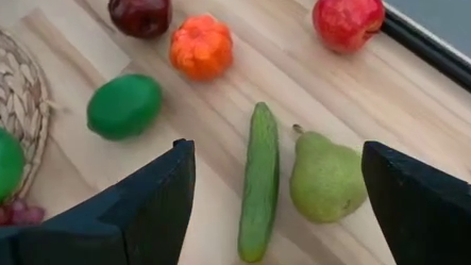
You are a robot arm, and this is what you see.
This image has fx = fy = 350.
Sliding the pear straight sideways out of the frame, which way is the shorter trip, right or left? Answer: right
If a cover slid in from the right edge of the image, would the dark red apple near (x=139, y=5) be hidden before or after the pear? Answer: after
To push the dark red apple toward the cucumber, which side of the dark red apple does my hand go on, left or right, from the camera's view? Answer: left
